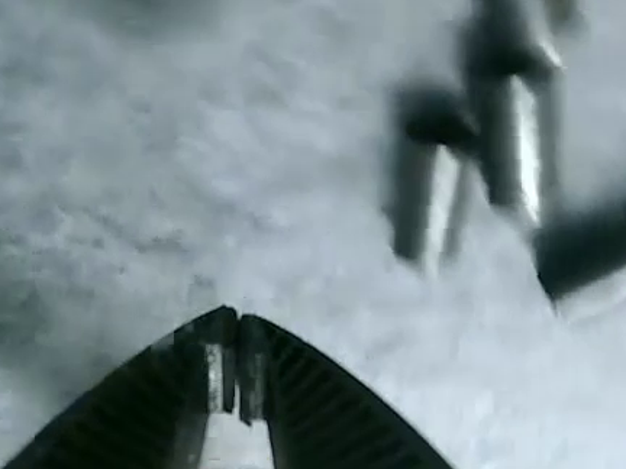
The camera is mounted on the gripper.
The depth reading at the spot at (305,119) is 16cm.
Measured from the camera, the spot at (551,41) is 14cm away.
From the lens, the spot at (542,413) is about 22cm away.
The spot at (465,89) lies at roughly 16cm from the camera.
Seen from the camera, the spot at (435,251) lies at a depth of 19cm.
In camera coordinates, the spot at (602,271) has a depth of 19cm.
